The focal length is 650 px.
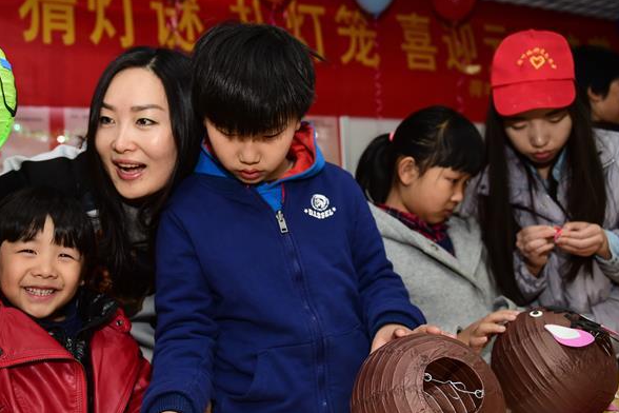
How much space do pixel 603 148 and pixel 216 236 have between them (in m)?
1.51

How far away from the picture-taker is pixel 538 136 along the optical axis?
217 cm

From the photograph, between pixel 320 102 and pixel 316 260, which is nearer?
pixel 316 260

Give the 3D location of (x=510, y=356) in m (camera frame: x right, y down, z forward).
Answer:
(0.42, 0.32, 1.43)

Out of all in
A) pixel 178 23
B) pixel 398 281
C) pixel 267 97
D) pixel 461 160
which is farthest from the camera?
pixel 178 23

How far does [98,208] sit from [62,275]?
0.22 metres

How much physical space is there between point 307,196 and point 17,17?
8.71 feet

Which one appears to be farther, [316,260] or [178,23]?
[178,23]

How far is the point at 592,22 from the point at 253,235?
4800 mm

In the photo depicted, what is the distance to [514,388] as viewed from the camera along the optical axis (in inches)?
55.7

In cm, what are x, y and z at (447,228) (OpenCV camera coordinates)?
(47, 7, 228)

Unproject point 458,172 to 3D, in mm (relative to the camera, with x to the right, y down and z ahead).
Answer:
(472, -109, 2131)

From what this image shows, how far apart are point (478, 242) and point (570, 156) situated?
0.41 m

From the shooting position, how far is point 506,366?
1.43 meters

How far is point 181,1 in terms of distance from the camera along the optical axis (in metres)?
3.86

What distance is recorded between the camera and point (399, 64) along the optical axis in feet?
15.0

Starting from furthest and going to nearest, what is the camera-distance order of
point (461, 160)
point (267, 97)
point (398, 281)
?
point (461, 160) → point (398, 281) → point (267, 97)

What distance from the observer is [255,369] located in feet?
4.53

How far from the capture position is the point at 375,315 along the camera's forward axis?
1457 millimetres

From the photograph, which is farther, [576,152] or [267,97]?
[576,152]

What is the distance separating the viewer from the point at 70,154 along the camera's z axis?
1769 millimetres

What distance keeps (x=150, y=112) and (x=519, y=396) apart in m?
1.02

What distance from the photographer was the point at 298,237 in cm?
146
